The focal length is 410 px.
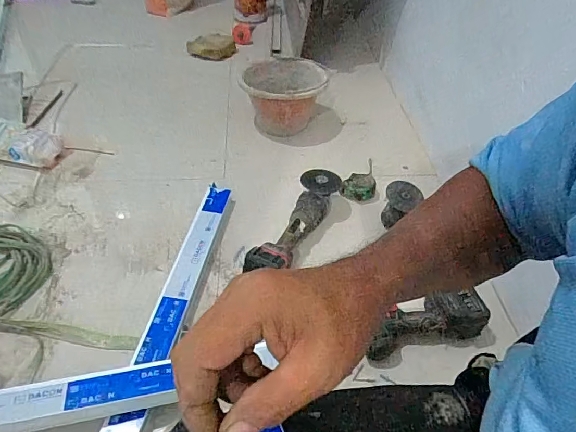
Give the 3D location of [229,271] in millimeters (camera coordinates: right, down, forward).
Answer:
(-129, 122, 903)

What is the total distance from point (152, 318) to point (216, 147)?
558 millimetres

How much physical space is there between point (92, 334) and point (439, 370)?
26.06 inches

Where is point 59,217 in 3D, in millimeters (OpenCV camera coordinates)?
(-549, 4, 984)

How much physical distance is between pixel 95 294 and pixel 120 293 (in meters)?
0.051

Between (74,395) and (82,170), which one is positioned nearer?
(74,395)

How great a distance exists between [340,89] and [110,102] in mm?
766

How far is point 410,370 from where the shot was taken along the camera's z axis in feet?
2.581

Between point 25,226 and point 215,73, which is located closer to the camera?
point 25,226

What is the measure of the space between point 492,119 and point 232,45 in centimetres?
100.0

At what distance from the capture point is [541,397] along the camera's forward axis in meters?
0.253

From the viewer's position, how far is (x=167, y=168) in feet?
3.666

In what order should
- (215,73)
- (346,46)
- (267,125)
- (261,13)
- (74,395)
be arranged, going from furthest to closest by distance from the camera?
1. (261,13)
2. (215,73)
3. (346,46)
4. (267,125)
5. (74,395)

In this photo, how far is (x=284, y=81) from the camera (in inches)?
49.09

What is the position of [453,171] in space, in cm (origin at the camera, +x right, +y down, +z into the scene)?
(46.6, -12.5, 115.6)

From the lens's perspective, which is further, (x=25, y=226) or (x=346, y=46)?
(x=346, y=46)

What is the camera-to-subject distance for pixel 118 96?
1386 mm

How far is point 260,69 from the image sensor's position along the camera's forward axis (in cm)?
125.0

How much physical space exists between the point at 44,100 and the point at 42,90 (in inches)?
1.30

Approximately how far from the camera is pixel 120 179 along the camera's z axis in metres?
1.101

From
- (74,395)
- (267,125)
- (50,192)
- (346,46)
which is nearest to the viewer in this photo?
(74,395)

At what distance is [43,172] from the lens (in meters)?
1.086

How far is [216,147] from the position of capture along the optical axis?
3.837ft
